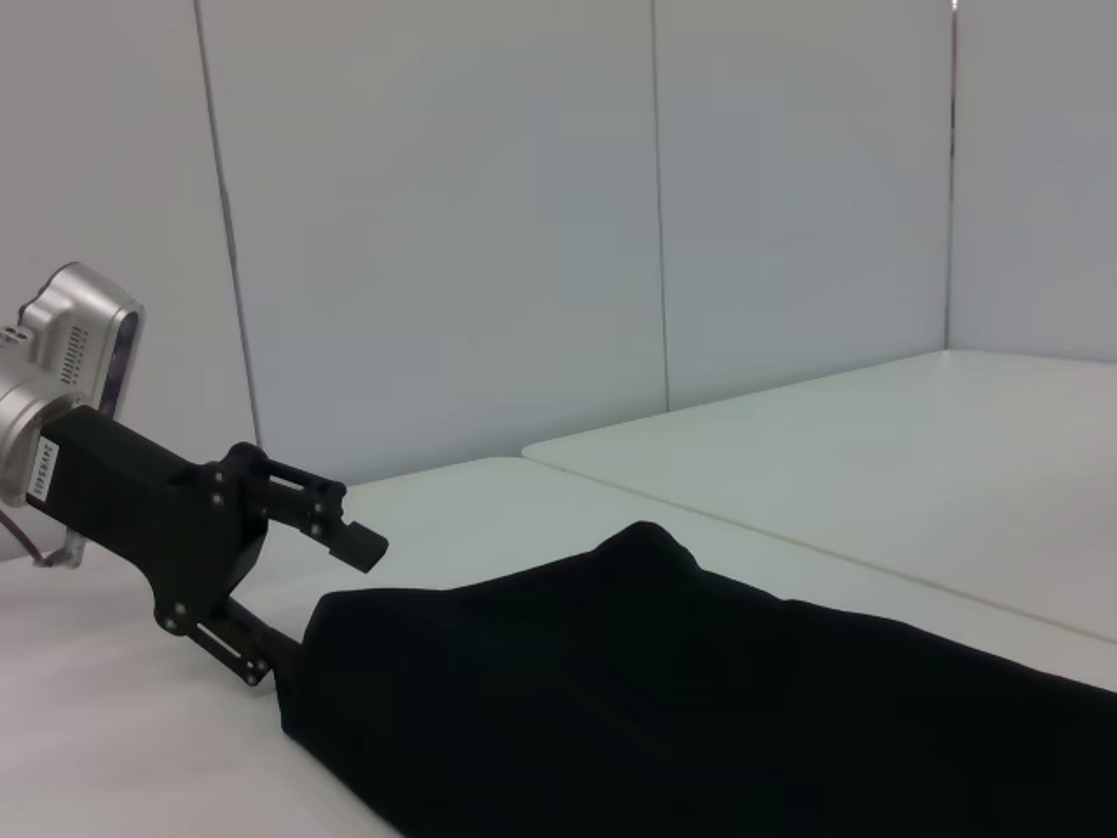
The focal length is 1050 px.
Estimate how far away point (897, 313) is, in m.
1.16
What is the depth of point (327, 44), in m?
0.77
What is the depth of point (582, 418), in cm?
95.5
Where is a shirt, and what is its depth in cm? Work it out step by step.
Location: (698, 700)
Endpoints: (281, 680), (1070, 680)
Size in the image = 1070 − 281 = 789 px
True size ≈ 32.6 cm
Depth = focal length × true size / size in the image = 1050 × 32.6 / 789 = 43.4 cm
